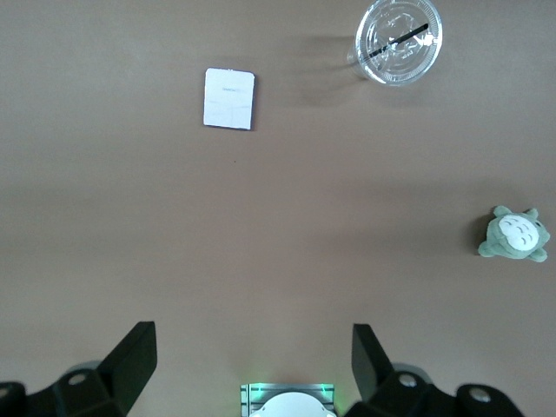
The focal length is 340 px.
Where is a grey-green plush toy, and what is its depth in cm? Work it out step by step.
Pixel: (516, 236)
Edge pixels: (512, 258), (517, 213)
Apparent size = √((517 - 512)² + (258 - 213)²) = 45 px
True size ≈ 7.6 cm
Distance = focal length · true size / apparent size = 340 · 7.6 / 45 = 57.4 cm
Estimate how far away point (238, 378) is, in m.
0.694
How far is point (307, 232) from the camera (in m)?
0.600
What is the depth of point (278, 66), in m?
0.519
